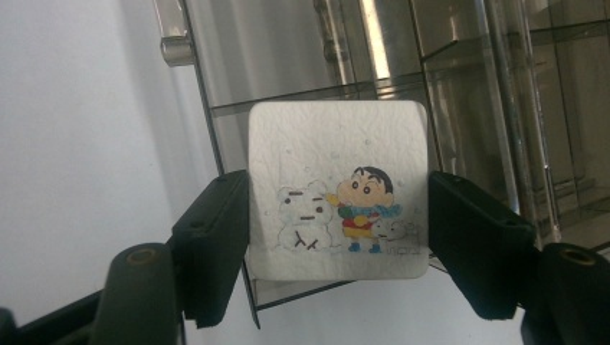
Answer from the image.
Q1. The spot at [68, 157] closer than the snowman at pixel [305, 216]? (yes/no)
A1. No

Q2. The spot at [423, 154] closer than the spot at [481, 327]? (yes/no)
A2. Yes

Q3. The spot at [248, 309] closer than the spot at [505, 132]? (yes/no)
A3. No

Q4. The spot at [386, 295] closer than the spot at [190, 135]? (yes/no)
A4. No

